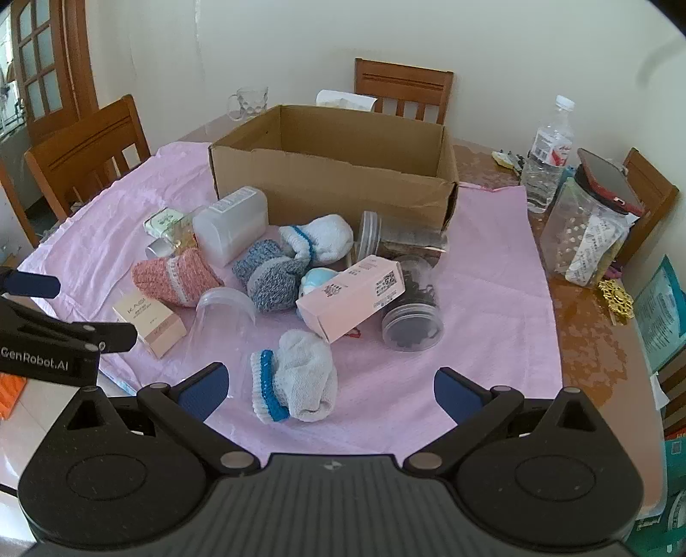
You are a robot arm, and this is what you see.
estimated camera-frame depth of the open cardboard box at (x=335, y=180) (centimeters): 32.4
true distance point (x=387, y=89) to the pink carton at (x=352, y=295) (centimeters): 116.0
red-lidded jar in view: yes
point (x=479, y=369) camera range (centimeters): 26.6
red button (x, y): not in frame
